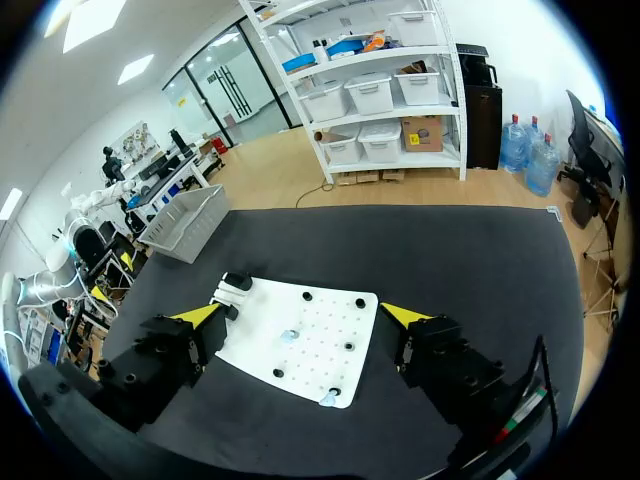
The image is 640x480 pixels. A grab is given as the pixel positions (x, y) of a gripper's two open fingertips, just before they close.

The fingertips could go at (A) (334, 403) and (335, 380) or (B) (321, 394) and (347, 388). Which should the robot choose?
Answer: A

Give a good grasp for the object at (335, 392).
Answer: [[333, 403], [335, 379]]

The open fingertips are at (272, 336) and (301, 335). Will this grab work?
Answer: No

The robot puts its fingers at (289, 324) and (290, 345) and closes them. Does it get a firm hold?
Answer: Yes

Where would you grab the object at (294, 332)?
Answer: [[288, 325], [290, 345]]

